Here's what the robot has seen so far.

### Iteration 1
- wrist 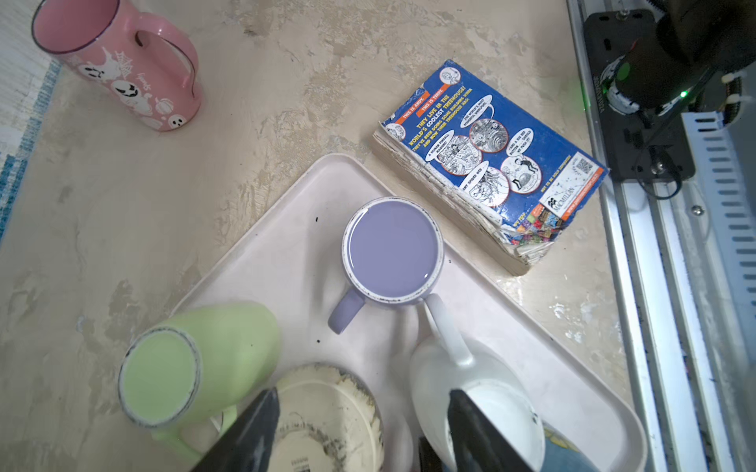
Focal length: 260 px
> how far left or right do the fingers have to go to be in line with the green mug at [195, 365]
Left 105 millimeters.
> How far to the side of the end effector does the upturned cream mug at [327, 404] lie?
Left 22 millimeters.
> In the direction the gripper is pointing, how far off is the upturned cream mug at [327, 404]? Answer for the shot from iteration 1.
48 millimeters.

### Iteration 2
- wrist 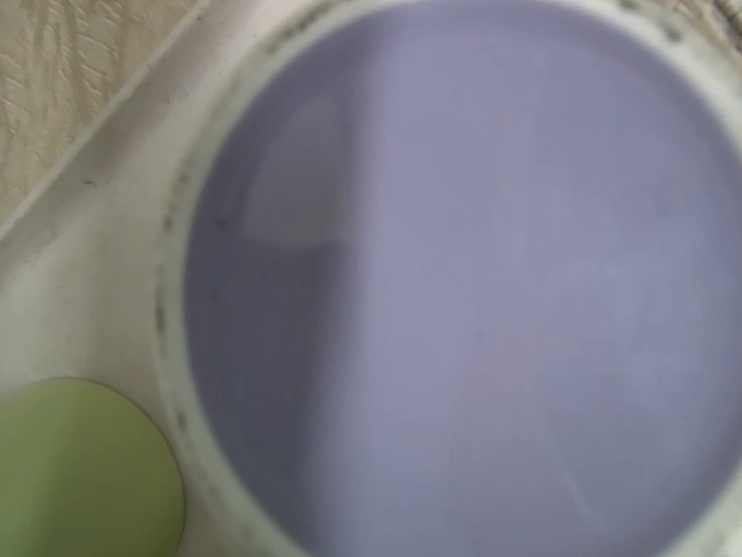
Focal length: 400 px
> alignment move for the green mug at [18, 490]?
Left 102 millimeters; down 15 millimeters.
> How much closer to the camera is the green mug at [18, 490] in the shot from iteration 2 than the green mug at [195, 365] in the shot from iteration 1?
65 millimeters.

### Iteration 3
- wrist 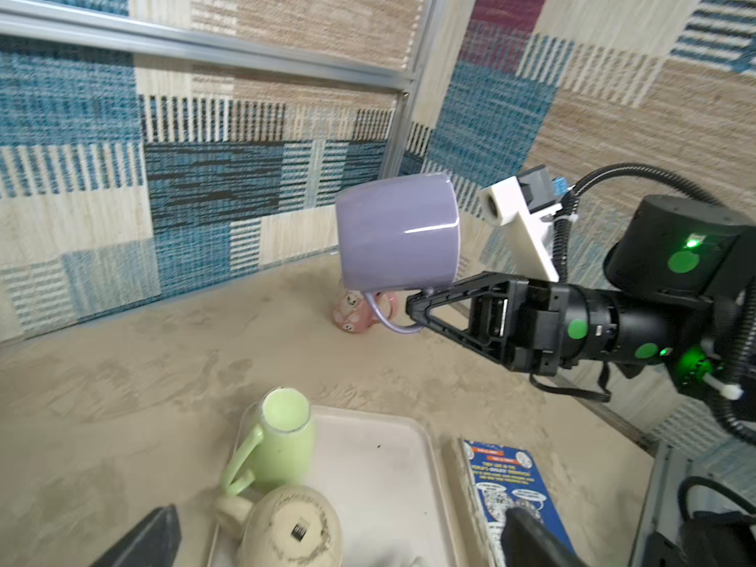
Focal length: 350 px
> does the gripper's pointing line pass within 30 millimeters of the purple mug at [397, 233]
No.

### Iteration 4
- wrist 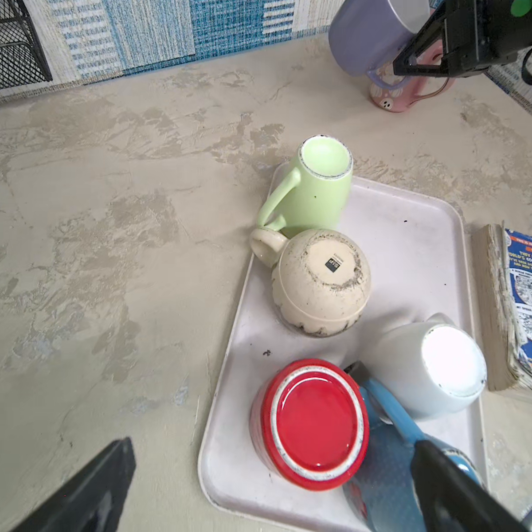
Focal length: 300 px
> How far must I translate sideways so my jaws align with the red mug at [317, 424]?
Right 35 millimeters.
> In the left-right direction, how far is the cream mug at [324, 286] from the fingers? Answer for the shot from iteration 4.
Right 48 millimeters.
